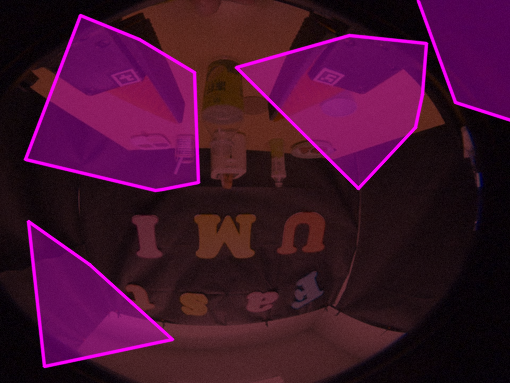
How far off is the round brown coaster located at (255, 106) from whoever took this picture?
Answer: 39.7 centimetres.
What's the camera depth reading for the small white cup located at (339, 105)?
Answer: 27.1 centimetres.
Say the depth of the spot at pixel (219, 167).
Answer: 56.2 centimetres.
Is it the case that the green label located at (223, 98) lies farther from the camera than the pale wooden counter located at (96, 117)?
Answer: No.
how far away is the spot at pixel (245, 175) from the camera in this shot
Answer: 90.9 centimetres.
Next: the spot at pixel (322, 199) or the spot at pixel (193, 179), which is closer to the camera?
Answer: The spot at pixel (193, 179).
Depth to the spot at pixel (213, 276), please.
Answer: 88.4 centimetres.
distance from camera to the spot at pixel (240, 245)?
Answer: 92.1 centimetres.
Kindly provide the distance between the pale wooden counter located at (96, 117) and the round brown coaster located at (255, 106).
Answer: 47.3 centimetres.
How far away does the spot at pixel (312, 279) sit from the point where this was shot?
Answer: 103.8 centimetres.
